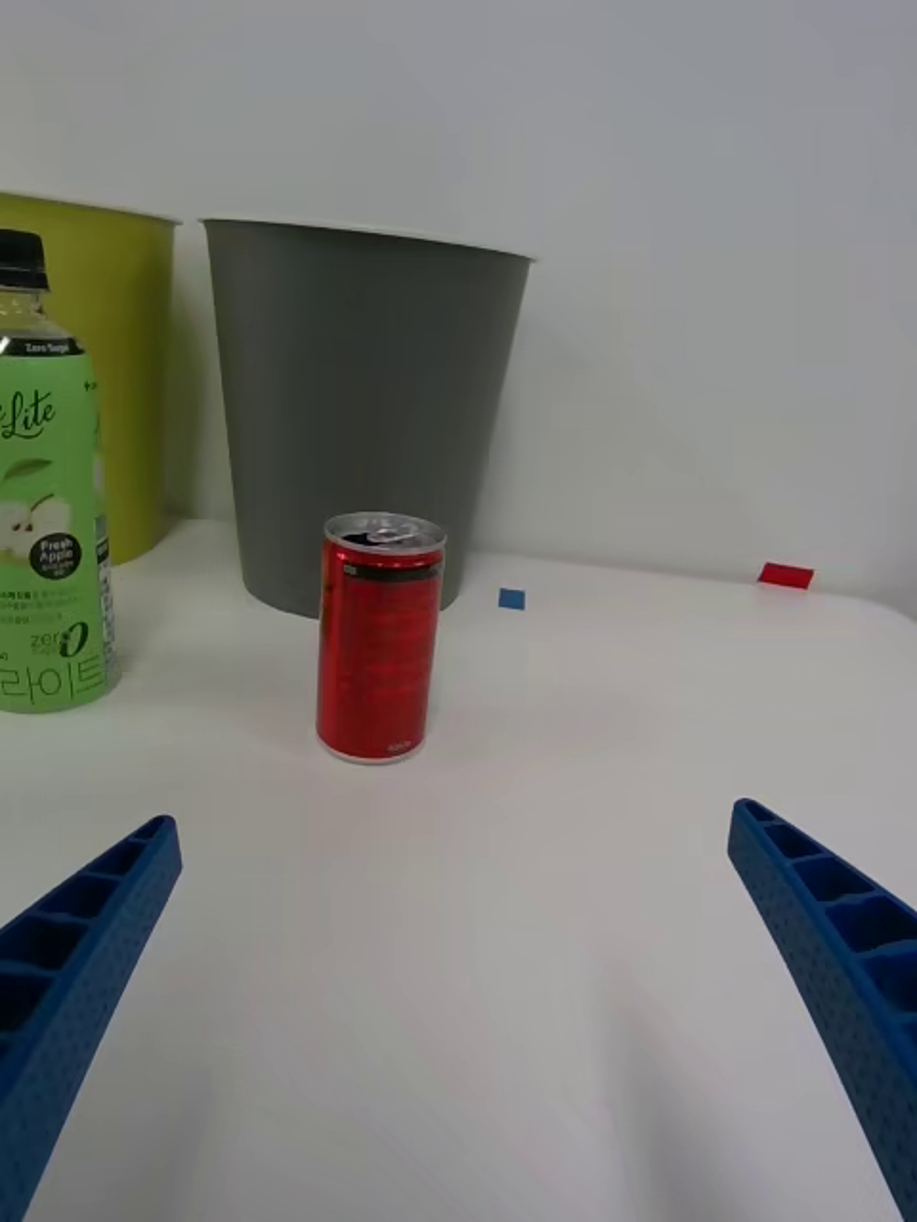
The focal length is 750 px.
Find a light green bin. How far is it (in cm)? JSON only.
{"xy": [113, 365], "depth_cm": 47.4}
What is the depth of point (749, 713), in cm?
43.3
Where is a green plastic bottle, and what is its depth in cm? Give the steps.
Pixel: (46, 510)
Opposite edges: (58, 325), (58, 711)
Size in the image = 711 - 325 = 386 px
True size: about 17.3 cm
Depth = focal length * true size / size in the image = 750 * 17.3 / 386 = 33.6 cm
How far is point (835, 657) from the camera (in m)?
0.523
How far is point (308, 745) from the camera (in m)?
0.353
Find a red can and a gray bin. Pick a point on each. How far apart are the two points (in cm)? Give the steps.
Red can: pixel (379, 634), depth: about 31.3 cm
Gray bin: pixel (362, 422), depth: about 42.3 cm
Gap across the image: about 11.8 cm
Depth gap = 42.3 - 31.3 = 11.0 cm
Total distance = sqrt(gap across the image^2 + depth gap^2) = sqrt(11.8^2 + 11.0^2) = 16.1 cm
